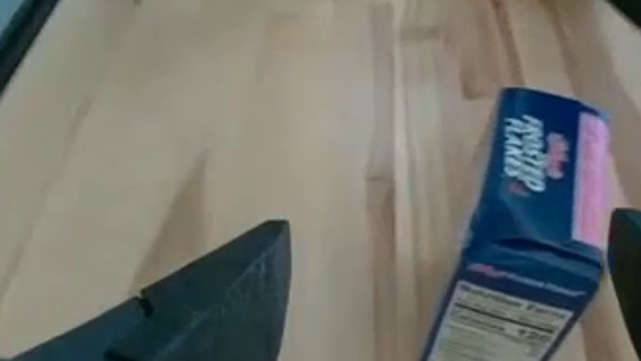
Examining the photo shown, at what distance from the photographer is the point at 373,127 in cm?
37.4

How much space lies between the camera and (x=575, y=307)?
18.6 centimetres

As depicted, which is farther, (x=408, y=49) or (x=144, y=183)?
(x=408, y=49)

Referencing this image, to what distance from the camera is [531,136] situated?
20.0cm

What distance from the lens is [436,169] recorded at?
355mm

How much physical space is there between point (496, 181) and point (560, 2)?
33.6 cm

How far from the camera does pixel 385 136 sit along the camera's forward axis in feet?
1.214

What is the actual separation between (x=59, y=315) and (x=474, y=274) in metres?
0.195

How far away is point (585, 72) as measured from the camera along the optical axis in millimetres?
414

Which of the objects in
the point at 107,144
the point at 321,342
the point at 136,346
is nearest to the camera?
the point at 136,346

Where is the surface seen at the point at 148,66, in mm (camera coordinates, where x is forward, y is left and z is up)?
(400, 105, 71)

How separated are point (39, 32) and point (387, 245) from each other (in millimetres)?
267

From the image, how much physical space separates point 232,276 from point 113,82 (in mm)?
337

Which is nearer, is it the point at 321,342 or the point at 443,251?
the point at 321,342

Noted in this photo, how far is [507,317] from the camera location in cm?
20.2

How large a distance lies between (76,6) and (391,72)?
0.711 ft

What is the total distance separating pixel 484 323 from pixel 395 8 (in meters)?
0.297

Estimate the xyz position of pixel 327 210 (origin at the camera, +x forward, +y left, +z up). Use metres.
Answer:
(0.335, -0.005, -0.015)

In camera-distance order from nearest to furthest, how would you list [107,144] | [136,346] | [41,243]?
1. [136,346]
2. [41,243]
3. [107,144]

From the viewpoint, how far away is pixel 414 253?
1.050 ft

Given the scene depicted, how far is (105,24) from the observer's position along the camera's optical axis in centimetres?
42.6

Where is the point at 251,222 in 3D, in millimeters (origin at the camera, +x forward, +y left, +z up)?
(330, 34, -20)
